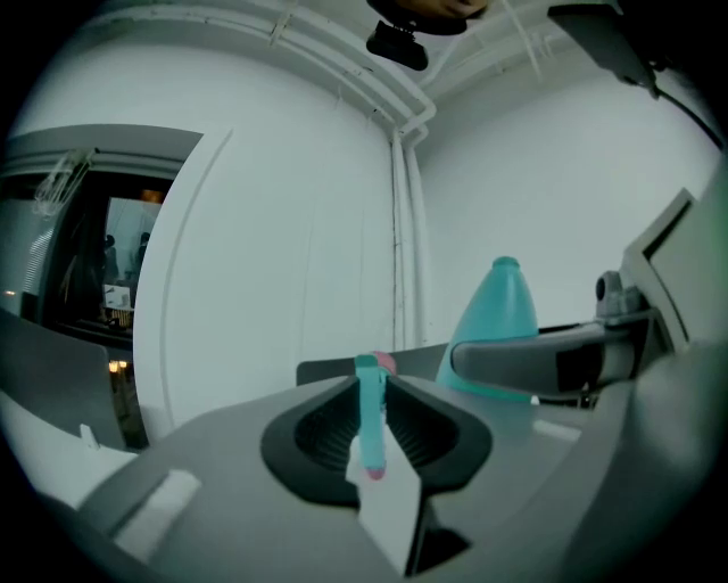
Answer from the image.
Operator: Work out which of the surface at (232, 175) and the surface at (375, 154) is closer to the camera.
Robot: The surface at (232, 175)
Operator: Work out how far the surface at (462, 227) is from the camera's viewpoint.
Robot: 97.1 cm
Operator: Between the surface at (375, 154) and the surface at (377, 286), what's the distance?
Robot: 97.4 cm
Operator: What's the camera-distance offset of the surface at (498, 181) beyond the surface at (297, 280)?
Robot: 17.6 cm
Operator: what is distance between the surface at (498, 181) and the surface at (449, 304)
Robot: 84.3 cm
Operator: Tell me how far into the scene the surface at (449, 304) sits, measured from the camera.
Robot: 96.9 cm
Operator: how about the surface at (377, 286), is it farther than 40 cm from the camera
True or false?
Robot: True
